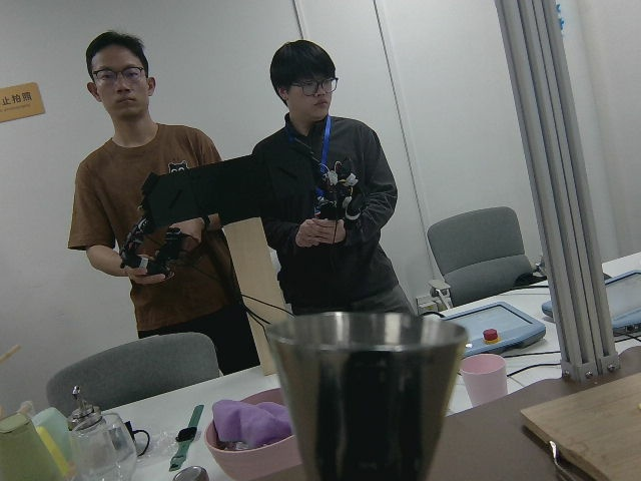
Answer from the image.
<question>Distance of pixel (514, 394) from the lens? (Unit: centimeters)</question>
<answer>61.7 centimeters</answer>
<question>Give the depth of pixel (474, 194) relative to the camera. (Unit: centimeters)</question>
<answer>264.8 centimeters</answer>
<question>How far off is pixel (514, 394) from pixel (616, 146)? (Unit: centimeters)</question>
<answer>219.3 centimeters</answer>
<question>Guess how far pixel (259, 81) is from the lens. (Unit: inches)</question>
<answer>93.7 inches</answer>
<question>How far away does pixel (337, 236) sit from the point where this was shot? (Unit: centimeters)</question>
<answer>137.5 centimeters</answer>
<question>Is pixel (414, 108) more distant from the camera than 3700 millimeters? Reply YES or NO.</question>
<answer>NO</answer>
